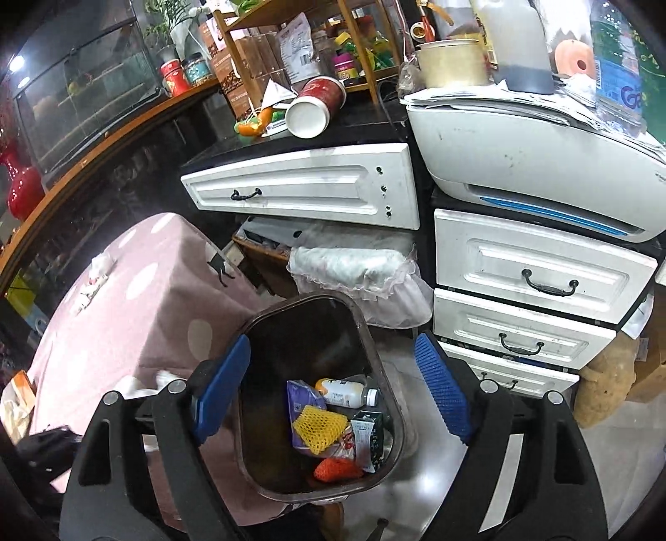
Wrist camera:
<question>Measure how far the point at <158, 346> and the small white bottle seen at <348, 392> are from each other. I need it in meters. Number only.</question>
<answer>0.411</answer>
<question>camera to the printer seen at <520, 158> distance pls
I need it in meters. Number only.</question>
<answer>0.201</answer>
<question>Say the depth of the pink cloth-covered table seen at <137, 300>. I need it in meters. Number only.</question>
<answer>0.255</answer>
